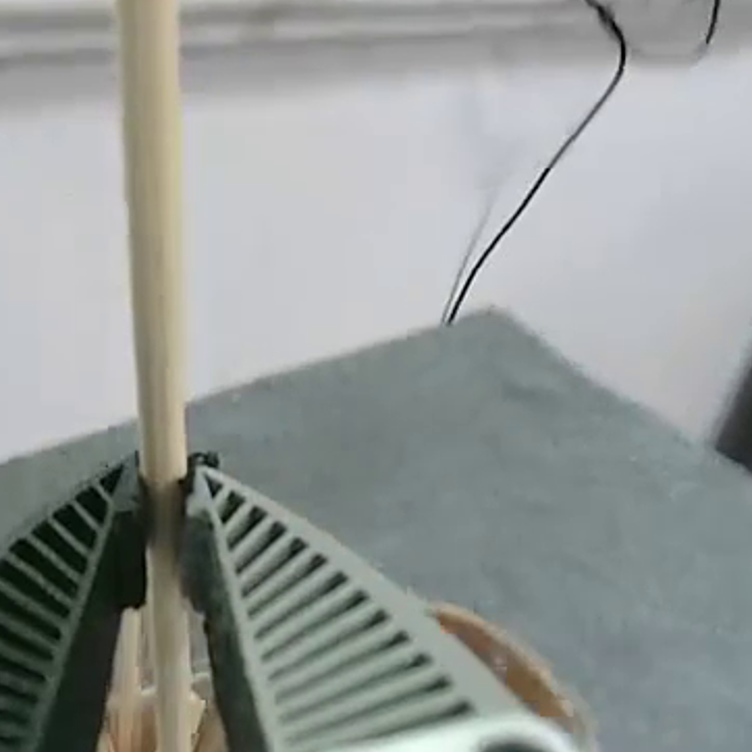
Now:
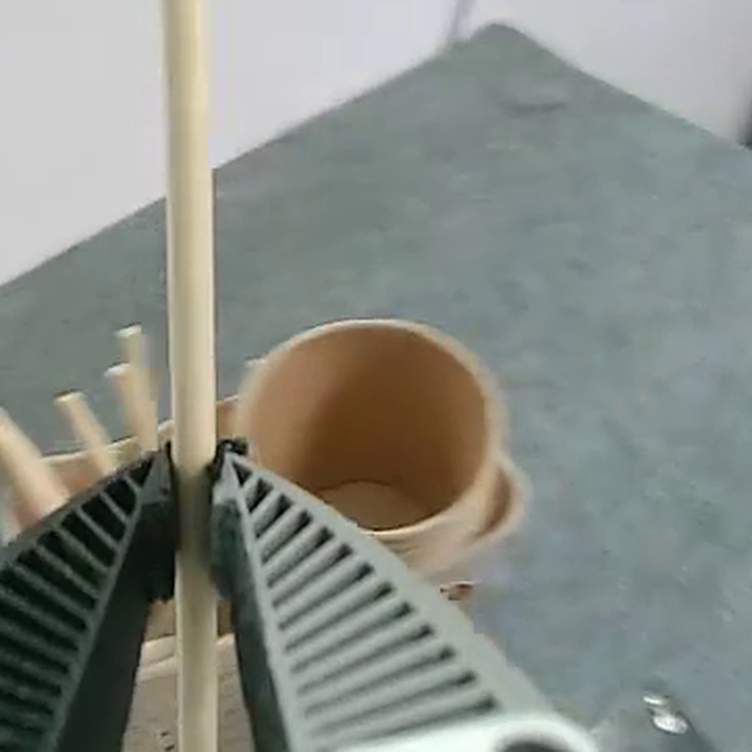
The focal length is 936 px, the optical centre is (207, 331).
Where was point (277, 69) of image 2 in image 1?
[282, 308]
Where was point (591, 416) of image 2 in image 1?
[592, 745]
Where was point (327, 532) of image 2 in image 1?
on the gripper
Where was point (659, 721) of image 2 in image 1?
out of view
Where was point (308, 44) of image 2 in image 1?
[317, 290]
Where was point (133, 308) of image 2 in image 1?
hidden
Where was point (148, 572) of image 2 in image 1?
on the gripper
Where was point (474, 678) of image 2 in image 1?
on the gripper
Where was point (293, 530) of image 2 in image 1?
on the gripper
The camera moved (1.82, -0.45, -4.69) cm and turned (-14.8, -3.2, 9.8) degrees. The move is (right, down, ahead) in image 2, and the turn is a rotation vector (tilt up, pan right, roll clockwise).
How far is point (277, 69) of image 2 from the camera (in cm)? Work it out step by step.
Same point in image 1: (282, 308)
Lens distortion: small
With the camera's turn undone = (282, 308) rotated by (14.8, 3.2, -9.8) degrees = (313, 41)
Disparity in x = 313 − 277 = 36 px
Pixels from centre = 313 − 207 = 106 px
Depth = (focal length × move right − pixels from centre × move ahead) / disparity = (936 × 1.82 − 106 × (-4.69)) / 36 = (1703.52 − (-497.14)) / 36 = 2200.66 / 36 = 61.1 cm
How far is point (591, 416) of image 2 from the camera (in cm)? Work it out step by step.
Same point in image 1: (592, 745)
Lens distortion: small
With the camera's turn undone = (592, 745) rotated by (14.8, 3.2, -9.8) degrees = (669, 417)
Disparity in x = 669 − 591 = 78 px
Pixels from centre = 669 − 207 = 462 px
Depth = (focal length × move right − pixels from centre × move ahead) / disparity = (936 × 1.82 − 462 × (-4.69)) / 78 = (1703.52 − (-2166.78)) / 78 = 3870.3 / 78 = 49.6 cm
